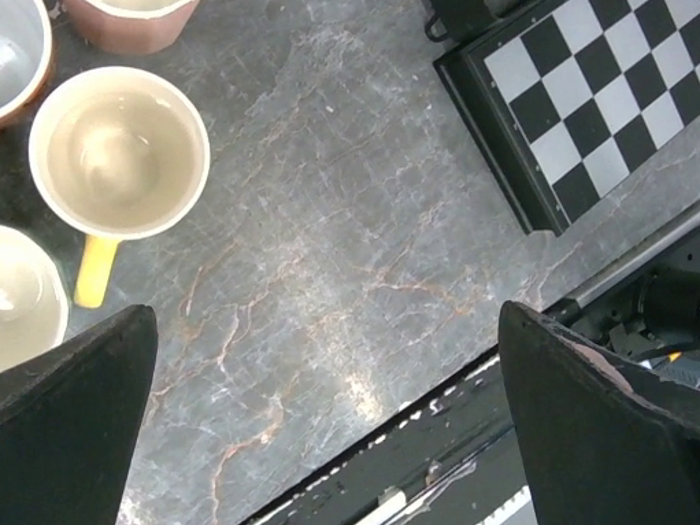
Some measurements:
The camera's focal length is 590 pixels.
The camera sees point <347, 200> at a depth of 16.7 inches.
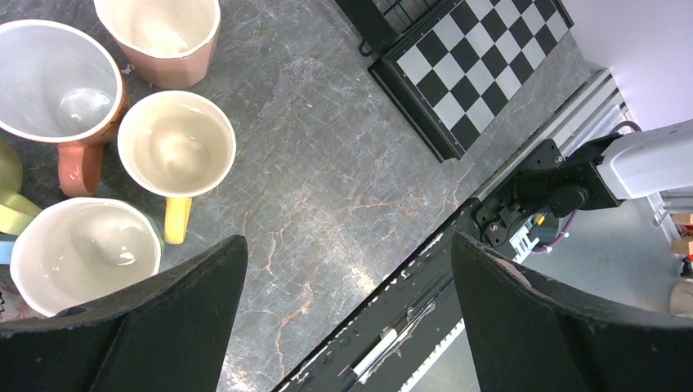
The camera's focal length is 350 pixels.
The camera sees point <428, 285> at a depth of 18.3 inches.
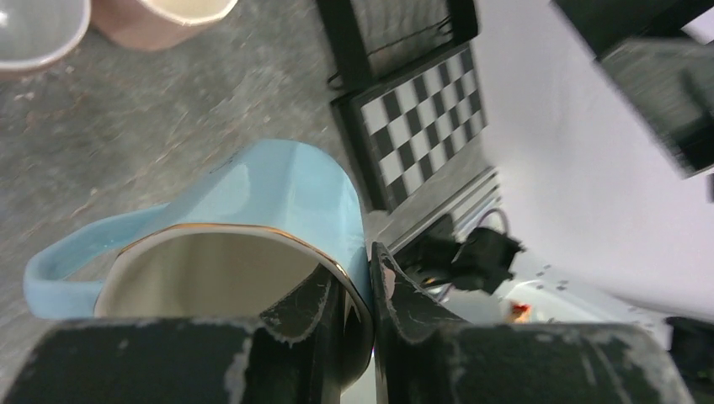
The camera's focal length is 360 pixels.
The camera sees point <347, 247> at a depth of 4.4 inches.
